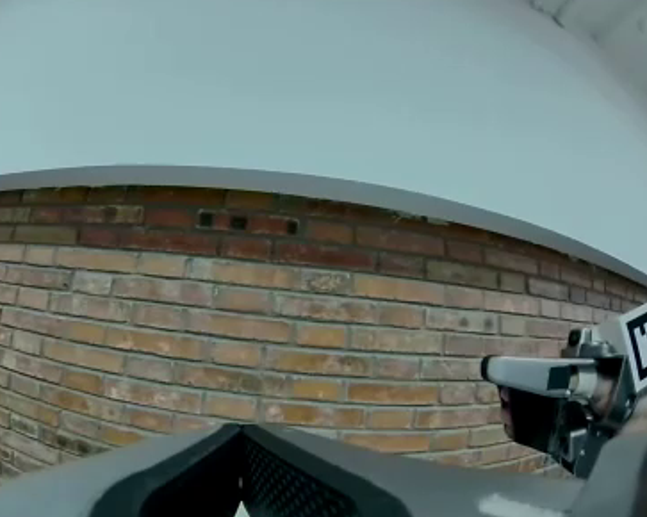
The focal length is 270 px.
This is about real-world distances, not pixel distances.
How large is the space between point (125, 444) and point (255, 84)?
2.778 ft

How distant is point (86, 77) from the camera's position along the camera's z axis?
431mm

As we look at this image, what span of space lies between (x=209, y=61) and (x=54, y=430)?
965mm

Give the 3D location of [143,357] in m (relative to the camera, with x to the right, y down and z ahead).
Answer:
(-0.376, 0.211, 0.459)

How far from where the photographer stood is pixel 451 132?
0.603 metres

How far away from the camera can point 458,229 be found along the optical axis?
2.372ft

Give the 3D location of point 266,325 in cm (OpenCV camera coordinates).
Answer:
(-11.5, 14.0, 54.6)

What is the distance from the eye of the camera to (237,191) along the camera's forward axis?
59.5 cm

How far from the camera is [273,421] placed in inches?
19.76

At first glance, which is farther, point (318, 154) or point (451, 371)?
point (451, 371)

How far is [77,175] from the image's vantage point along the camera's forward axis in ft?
1.357

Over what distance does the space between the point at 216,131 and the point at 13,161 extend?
49.6 centimetres

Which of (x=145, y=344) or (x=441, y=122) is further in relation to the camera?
(x=441, y=122)

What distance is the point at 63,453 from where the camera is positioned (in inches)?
13.26

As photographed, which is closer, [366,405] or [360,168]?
[360,168]

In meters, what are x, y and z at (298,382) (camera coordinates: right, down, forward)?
(-0.043, 0.261, 0.536)

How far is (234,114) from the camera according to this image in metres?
0.484

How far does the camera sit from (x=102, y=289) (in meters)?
0.465

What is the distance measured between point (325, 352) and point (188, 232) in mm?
403

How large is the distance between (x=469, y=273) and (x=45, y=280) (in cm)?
107.6

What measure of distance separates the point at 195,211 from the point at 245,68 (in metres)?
0.336
